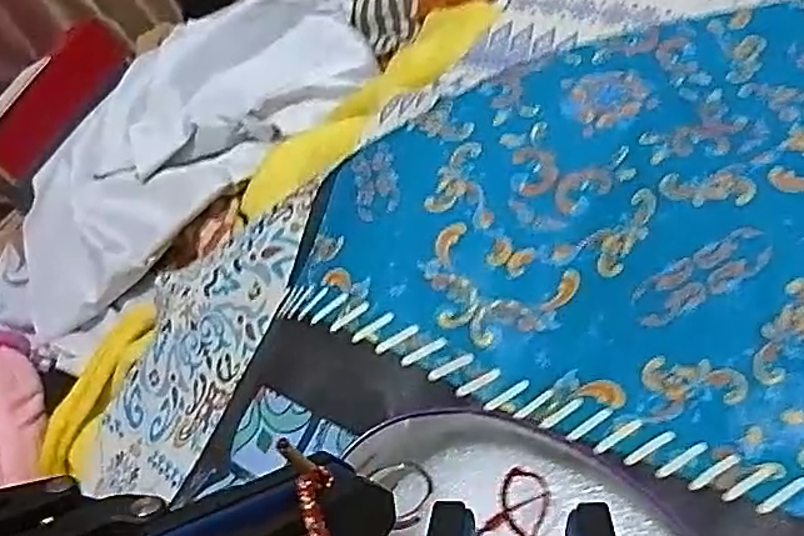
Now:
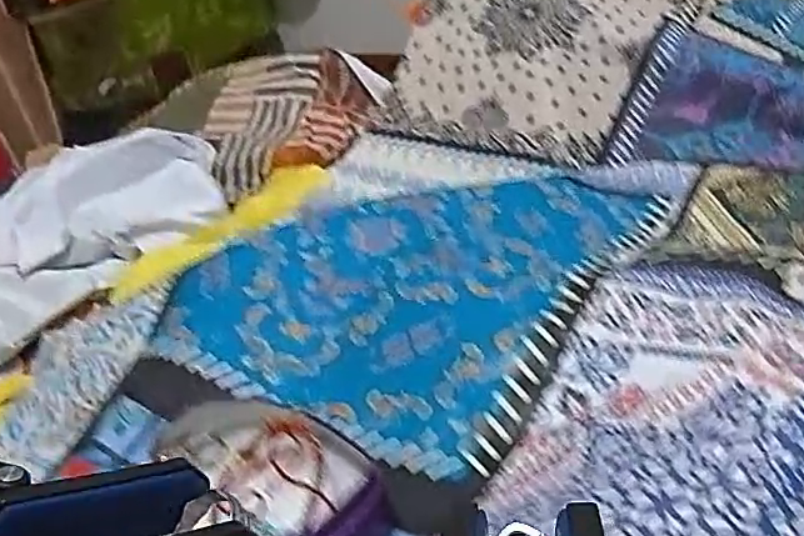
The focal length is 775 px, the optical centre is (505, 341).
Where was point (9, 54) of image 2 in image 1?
out of view
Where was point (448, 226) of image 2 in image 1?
[706, 78]
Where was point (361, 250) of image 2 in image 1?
[589, 123]
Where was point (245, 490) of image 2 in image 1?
out of view
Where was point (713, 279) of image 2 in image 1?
out of view
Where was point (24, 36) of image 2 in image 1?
out of view
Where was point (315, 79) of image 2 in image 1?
out of view
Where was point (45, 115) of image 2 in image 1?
out of view
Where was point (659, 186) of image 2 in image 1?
out of view
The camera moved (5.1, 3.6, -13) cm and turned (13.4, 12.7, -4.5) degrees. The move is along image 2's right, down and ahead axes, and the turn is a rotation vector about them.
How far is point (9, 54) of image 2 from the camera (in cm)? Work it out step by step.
Match in image 1: out of view, so can't triangulate
Depth by eye: about 149.3 cm
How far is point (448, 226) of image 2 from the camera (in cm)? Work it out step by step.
Match in image 1: (706, 78)
Lens distortion: too large to triangulate
Depth by eye: about 45.0 cm
